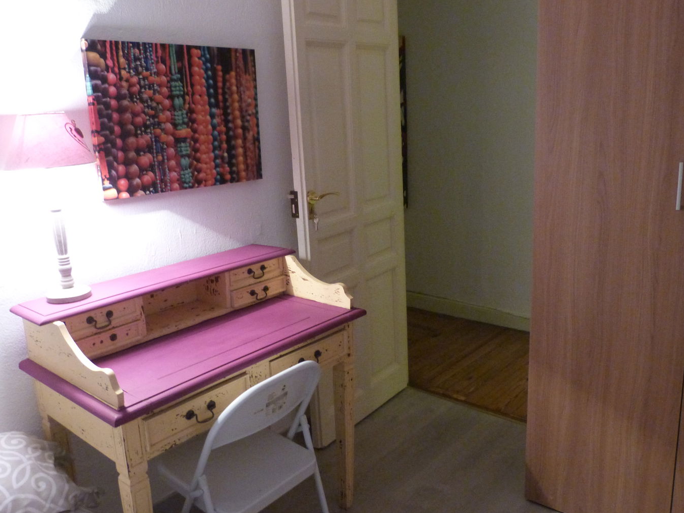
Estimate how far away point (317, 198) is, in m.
2.318
